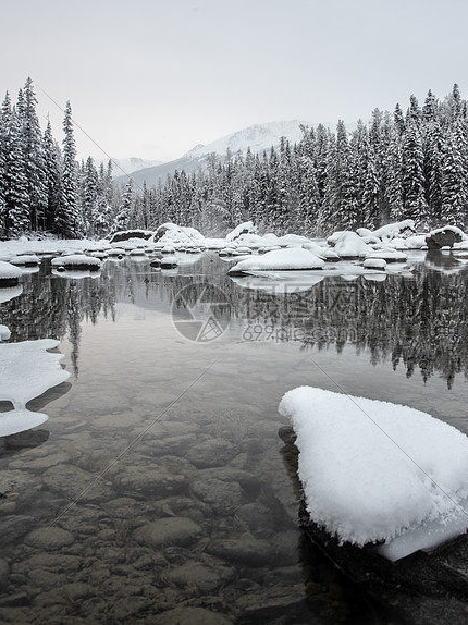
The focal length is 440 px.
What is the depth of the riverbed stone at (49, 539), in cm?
258.6
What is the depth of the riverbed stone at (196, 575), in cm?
234.4
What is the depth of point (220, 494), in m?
3.074
